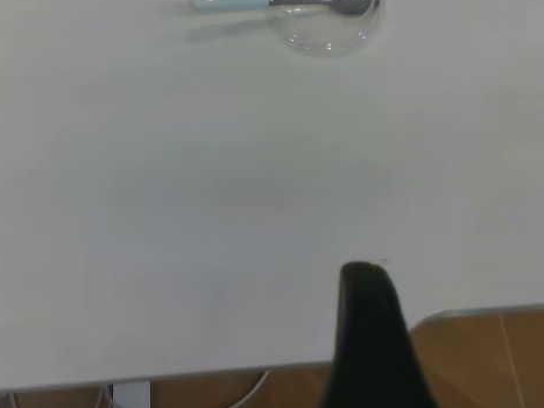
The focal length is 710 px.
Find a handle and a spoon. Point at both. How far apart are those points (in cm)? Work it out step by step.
Handle: at (205, 1), depth ≈ 56.4 cm
Spoon: at (355, 0), depth ≈ 56.0 cm
Offset across the image ≈ 11.8 cm
Depth offset = 56.4 - 56.0 = 0.4 cm
Distance = sqrt(offset across the image^2 + depth offset^2) = sqrt(11.8^2 + 0.4^2) = 11.8 cm
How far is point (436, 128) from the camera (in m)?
0.513
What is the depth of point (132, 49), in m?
0.548
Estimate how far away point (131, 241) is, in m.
0.481
